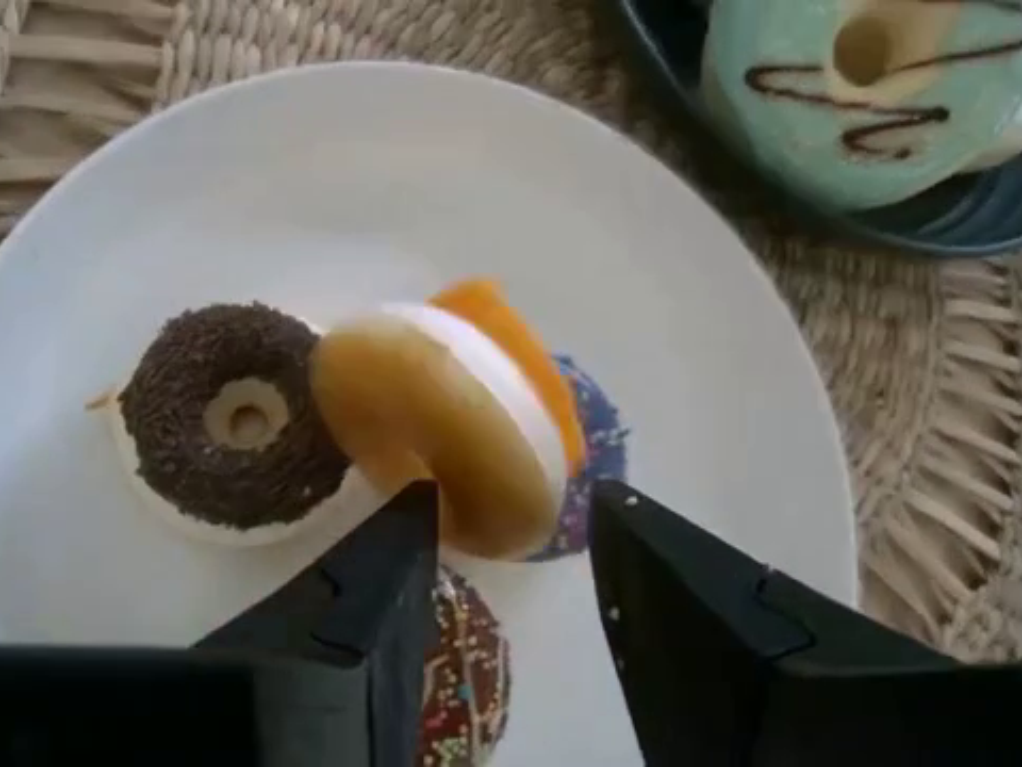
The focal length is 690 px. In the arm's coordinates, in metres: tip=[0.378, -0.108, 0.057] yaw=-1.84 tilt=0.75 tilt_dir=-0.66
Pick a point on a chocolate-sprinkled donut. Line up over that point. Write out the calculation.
Chocolate-sprinkled donut: pixel (228, 416)
Where the gripper would land: (493, 510)
Error right in the picture ≈ -0.040 m
Error up in the picture ≈ 0.021 m
Picture right, in the arm's axes = (cos(yaw), sin(yaw)) = (cos(-1.84), sin(-1.84)) = (-0.266, -0.964)
Picture up, in the arm's axes = (-sin(yaw), cos(yaw)) = (0.964, -0.266)
Move = error right * picture right + error up * picture up = -0.040 * (-0.266, -0.964) + 0.021 * (0.964, -0.266) = (0.031, 0.033) m
Goal = tip + move = (0.378, -0.108) + (0.031, 0.033) = (0.409, -0.075) m
Distance to move = sqrt(0.031^2 + 0.033^2) = 0.045 m
Lined up before the move (within 0.02 m)? 0.045 >= 0.02, so no
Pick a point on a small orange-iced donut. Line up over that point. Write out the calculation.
Small orange-iced donut: pixel (456, 429)
Where the gripper would land: (493, 510)
Error right in the picture ≈ -0.008 m
Error up in the picture ≈ 0.010 m
Picture right, in the arm's axes = (cos(yaw), sin(yaw)) = (cos(-1.84), sin(-1.84)) = (-0.266, -0.964)
Picture up, in the arm's axes = (-sin(yaw), cos(yaw)) = (0.964, -0.266)
Move = error right * picture right + error up * picture up = -0.008 * (-0.266, -0.964) + 0.010 * (0.964, -0.266) = (0.012, 0.005) m
Goal = tip + move = (0.378, -0.108) + (0.012, 0.005) = (0.390, -0.103) m
Distance to move = sqrt(0.012^2 + 0.005^2) = 0.013 m
Lined up before the move (within 0.02 m)? 0.013 < 0.02, so yes
